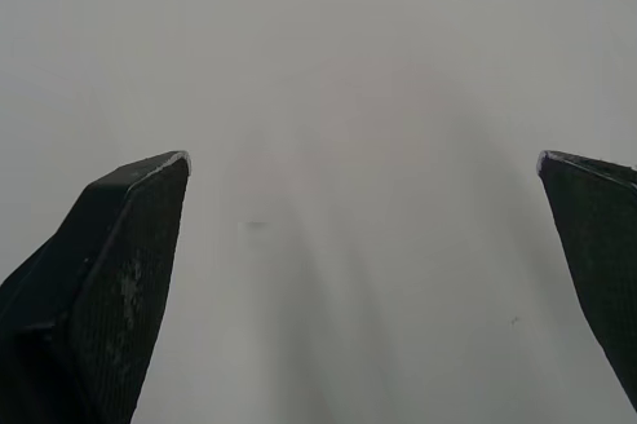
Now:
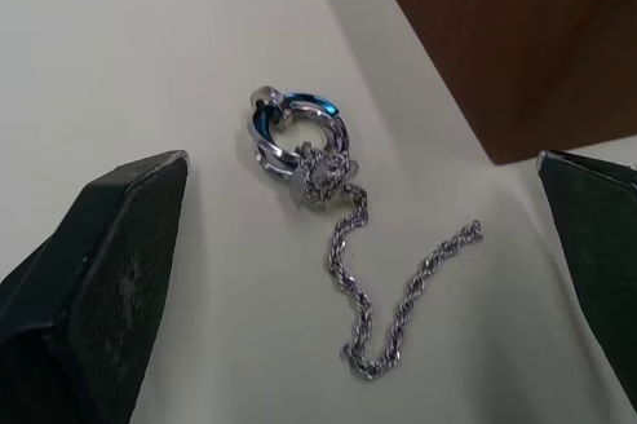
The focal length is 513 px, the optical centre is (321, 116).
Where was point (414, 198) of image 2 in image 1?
out of view
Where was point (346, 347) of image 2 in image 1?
out of view
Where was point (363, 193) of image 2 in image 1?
out of view
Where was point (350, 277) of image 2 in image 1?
out of view
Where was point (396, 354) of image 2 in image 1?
out of view
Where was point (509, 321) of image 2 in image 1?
out of view
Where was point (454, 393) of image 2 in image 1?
out of view
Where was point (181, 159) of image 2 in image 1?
on the gripper
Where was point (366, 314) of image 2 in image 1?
out of view
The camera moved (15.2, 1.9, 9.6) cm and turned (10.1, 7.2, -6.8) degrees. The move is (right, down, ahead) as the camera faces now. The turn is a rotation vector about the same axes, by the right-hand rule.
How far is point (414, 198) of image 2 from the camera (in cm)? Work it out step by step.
Same point in image 1: out of view, so can't triangulate
Depth ≈ 11.0 cm
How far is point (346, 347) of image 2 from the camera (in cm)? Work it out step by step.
Same point in image 1: out of view, so can't triangulate
Depth ≈ 9.0 cm
